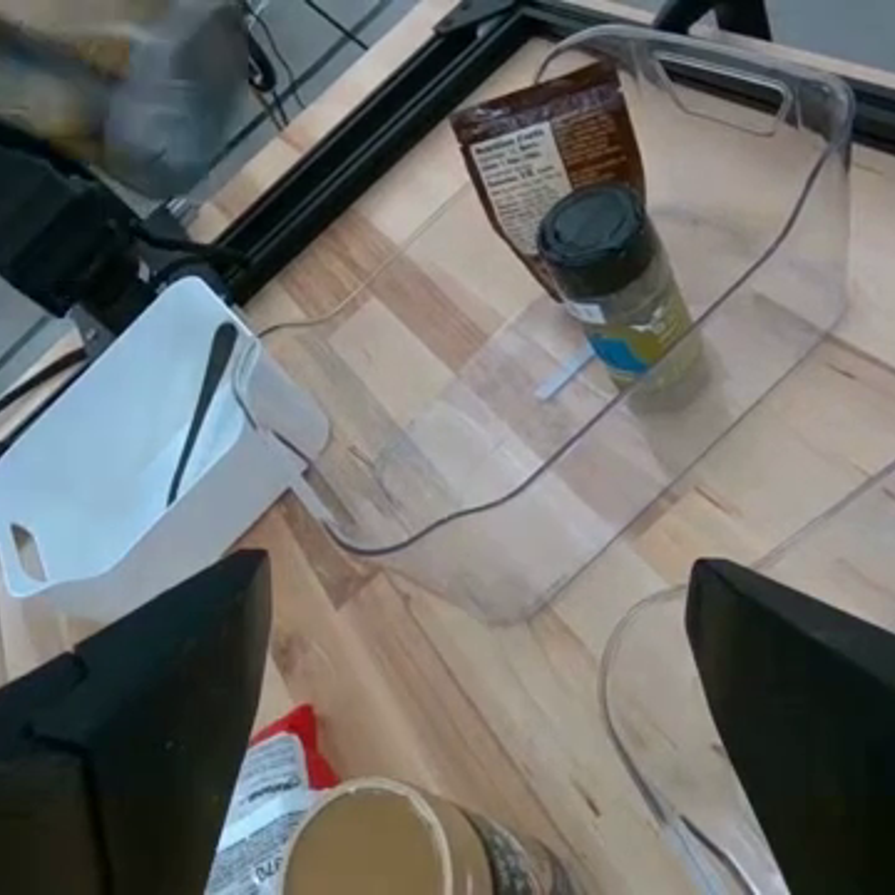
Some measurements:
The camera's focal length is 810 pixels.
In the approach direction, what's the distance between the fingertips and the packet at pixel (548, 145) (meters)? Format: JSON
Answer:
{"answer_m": 0.297}
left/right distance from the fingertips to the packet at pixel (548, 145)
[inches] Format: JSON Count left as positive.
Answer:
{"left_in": -2.1}
